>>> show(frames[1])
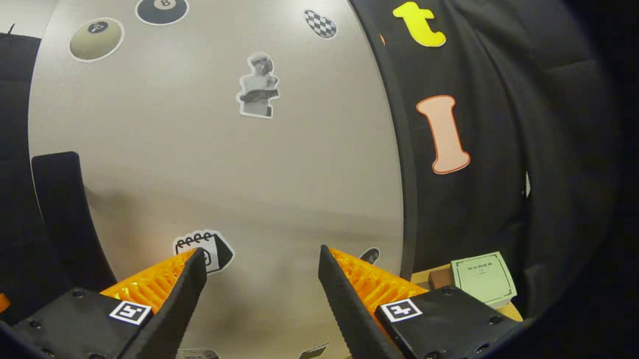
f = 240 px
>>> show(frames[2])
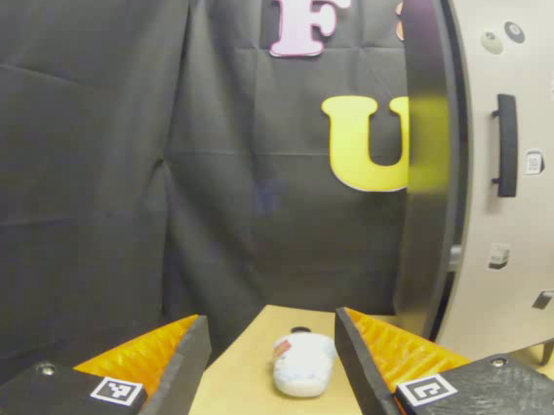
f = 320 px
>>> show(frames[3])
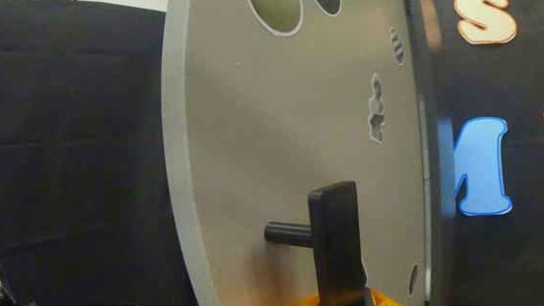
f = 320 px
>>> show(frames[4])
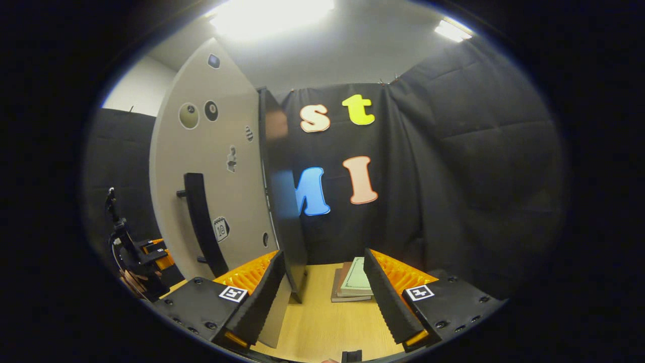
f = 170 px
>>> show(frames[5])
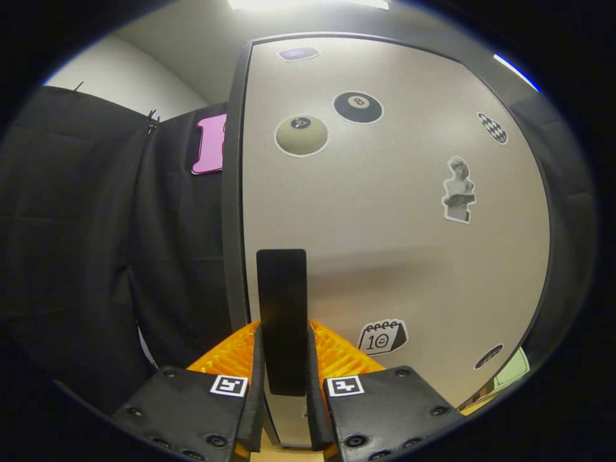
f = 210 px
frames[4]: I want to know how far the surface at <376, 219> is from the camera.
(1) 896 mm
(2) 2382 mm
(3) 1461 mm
1
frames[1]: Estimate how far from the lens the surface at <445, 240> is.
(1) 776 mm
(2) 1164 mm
1
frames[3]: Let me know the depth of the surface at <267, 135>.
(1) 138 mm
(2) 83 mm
1
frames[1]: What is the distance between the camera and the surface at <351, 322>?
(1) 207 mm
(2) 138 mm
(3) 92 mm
3
